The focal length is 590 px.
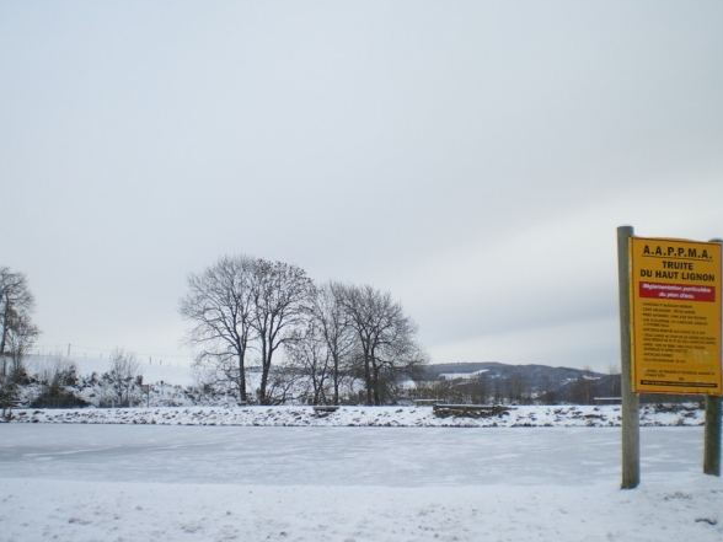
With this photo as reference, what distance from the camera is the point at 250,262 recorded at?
169ft

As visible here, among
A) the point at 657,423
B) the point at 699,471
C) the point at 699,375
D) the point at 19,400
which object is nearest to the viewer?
the point at 699,375

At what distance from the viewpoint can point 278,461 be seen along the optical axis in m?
13.8

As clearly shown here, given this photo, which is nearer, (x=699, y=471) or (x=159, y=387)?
(x=699, y=471)

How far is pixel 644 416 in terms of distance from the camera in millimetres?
25075

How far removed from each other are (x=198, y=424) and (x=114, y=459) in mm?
19115

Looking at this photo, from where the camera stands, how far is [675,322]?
22.6 ft

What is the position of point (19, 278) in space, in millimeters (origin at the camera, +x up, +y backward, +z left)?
(-792, -67784, 38384)

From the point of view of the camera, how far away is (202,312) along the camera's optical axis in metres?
49.8

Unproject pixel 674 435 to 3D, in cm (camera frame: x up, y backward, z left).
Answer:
(-522, -1826, -990)

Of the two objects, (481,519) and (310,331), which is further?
(310,331)

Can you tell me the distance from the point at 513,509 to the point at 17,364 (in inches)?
2055

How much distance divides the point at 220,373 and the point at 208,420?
16551 mm

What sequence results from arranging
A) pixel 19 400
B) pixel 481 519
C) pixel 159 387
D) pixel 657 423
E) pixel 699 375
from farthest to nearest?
pixel 159 387
pixel 19 400
pixel 657 423
pixel 699 375
pixel 481 519

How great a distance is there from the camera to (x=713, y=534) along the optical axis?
16.4ft

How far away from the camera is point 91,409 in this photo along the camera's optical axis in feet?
132

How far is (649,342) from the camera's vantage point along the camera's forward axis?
6.79m

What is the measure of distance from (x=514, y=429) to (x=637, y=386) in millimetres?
17793

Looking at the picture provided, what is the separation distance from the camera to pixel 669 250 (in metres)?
6.96

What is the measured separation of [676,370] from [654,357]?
0.33 meters

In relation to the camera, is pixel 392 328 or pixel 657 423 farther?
pixel 392 328

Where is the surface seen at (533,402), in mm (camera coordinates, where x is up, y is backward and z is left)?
(-10191, -45134, -13302)

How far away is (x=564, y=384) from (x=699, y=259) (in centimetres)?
6956
